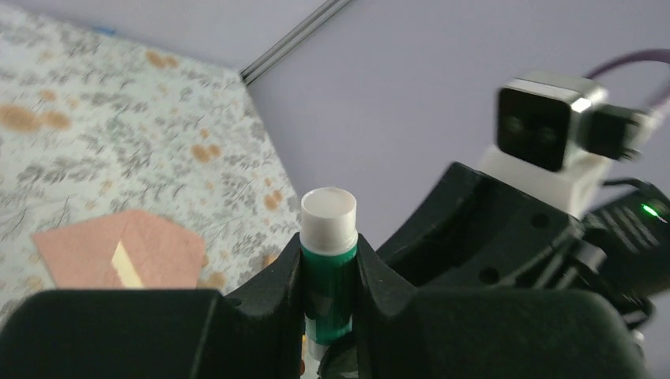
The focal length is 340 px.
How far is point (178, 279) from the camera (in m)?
0.482
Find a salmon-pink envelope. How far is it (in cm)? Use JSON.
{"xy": [122, 250], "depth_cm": 43.5}
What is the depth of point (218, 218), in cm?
60.0
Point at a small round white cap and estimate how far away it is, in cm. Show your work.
Position in the image: (329, 234)
Endpoints: (329, 187), (329, 255)
Span in pixels = 255 - 187 = 68 px
Physical span ~ 2.2 cm
Distance from the camera = focal length * physical span / span in pixels = 340 * 2.2 / 68 = 11.0 cm
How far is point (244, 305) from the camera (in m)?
0.071
